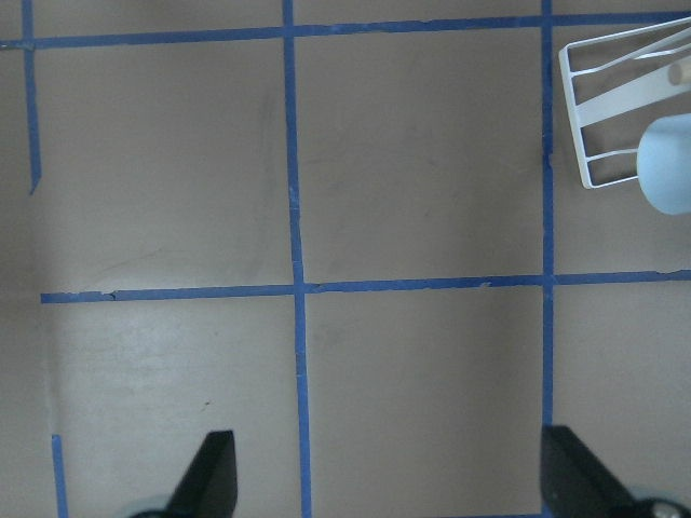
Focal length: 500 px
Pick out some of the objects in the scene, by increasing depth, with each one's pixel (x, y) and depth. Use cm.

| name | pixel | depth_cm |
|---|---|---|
| light blue cup | [664, 149] | 36.3 |
| white dish rack | [673, 39] | 45.9 |

